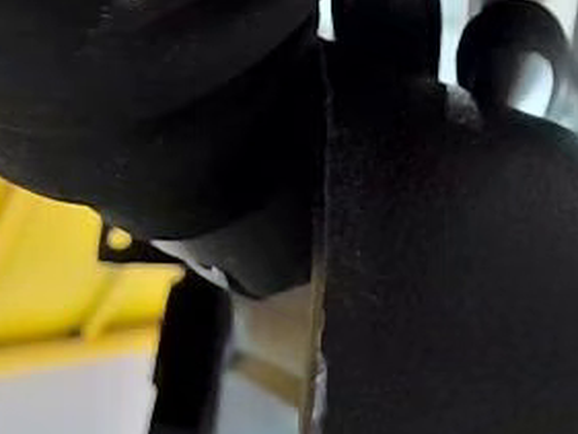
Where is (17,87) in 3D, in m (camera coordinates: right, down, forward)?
(-0.028, -0.014, 0.071)

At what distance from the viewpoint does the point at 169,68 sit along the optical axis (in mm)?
69

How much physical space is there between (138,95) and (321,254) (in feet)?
0.09

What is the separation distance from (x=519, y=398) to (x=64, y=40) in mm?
61

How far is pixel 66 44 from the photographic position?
6.6 centimetres

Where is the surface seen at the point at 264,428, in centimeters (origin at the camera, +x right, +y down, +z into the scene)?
(-0.3, 3.6, 11.4)

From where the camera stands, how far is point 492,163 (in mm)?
94

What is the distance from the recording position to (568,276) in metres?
0.08

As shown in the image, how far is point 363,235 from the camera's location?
76 mm

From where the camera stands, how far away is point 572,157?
0.327 ft

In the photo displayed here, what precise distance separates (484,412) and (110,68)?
0.176ft

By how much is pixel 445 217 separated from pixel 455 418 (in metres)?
0.02

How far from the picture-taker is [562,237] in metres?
0.08

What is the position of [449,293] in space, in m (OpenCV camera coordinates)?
(0.019, 0.009, 0.072)

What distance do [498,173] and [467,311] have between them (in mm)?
28

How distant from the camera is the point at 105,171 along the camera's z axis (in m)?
0.09

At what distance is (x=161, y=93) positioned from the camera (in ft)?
0.24
